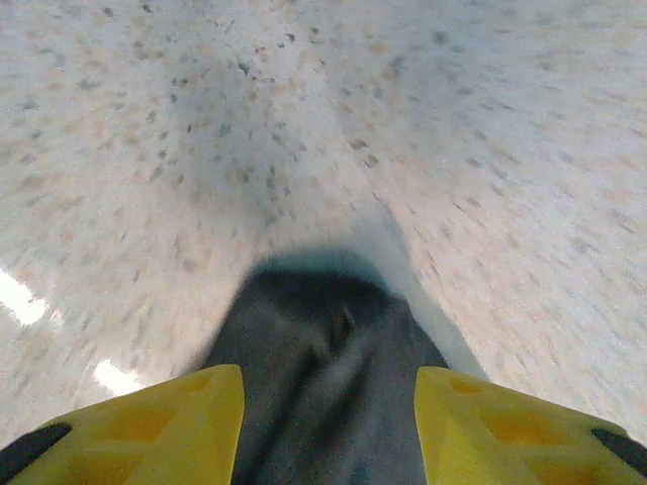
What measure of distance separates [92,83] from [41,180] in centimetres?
3.0

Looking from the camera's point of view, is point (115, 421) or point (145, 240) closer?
point (115, 421)

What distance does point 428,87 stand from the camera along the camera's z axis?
0.121 metres

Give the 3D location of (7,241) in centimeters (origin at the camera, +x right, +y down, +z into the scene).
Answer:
(-8.8, 0.0, 10.9)

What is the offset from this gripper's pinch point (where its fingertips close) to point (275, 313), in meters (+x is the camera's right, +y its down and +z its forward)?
(-0.017, -0.011, 0.034)

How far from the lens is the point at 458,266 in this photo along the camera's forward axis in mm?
145

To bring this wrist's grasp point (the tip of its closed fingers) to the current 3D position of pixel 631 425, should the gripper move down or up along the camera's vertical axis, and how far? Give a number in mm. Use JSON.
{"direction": "down", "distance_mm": 60}

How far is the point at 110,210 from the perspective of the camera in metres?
0.112

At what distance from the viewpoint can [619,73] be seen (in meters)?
0.135

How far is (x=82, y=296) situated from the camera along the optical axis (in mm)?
118

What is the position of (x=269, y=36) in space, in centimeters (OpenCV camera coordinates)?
(-1.5, -5.6, 10.7)

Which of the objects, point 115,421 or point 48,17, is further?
point 48,17

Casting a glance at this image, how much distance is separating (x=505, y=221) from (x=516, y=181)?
0.049 feet

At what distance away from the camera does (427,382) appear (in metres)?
0.083

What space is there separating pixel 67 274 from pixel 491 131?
0.461 feet

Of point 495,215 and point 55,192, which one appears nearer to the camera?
point 55,192

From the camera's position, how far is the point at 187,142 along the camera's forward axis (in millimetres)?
111

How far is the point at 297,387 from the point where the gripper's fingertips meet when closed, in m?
0.043

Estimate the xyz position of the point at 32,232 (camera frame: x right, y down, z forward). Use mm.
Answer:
(-82, -3, 109)

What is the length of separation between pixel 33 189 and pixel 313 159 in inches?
3.07

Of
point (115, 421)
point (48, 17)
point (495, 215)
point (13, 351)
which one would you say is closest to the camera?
point (115, 421)

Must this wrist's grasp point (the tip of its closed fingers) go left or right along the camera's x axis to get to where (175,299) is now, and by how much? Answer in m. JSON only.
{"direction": "left", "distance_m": 0.048}

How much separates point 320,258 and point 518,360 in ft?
0.336

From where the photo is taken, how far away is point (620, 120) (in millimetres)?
141

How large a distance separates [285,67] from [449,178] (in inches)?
2.52

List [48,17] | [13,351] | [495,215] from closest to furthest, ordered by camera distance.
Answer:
[48,17] < [13,351] < [495,215]

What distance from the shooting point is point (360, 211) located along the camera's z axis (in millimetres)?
129
